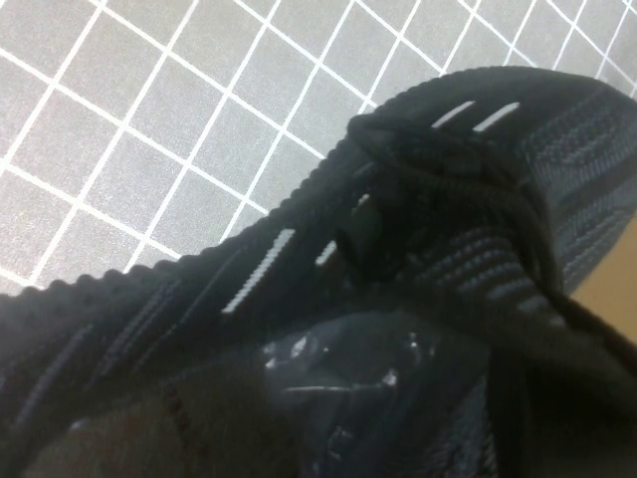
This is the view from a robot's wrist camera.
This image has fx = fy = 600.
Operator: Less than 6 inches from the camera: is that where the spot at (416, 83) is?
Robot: no
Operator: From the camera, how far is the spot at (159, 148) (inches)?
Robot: 13.3 inches
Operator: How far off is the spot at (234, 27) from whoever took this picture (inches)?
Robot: 13.8 inches
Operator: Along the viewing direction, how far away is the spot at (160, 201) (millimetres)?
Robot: 340 millimetres
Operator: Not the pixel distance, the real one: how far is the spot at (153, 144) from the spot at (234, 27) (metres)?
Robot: 0.084 metres
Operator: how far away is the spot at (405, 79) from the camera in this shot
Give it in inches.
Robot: 15.7 inches
